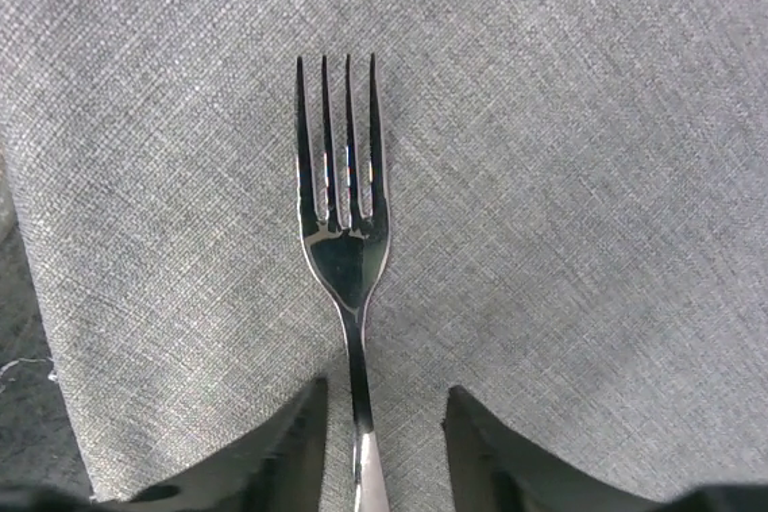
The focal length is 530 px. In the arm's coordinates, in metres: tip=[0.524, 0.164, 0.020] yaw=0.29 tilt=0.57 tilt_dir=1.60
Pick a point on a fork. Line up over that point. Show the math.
Fork: at (346, 243)
Where the gripper would land: (376, 383)
Gap right in the picture ≈ -0.008 m
Gap up in the picture ≈ 0.042 m
Picture right, in the arm's axes = (cos(yaw), sin(yaw)) = (cos(0.29), sin(0.29)) = (0.958, 0.286)
Picture up, in the arm's axes = (-sin(yaw), cos(yaw)) = (-0.286, 0.958)
Move = gap right * picture right + gap up * picture up = -0.008 * (0.958, 0.286) + 0.042 * (-0.286, 0.958) = (-0.020, 0.038) m
New position = tip + move = (0.524, 0.164) + (-0.020, 0.038) = (0.504, 0.202) m
Length of the move = sqrt((-0.020)^2 + 0.038^2) = 0.043 m
Lined up before the move (within 0.02 m)? 0.043 >= 0.02, so no
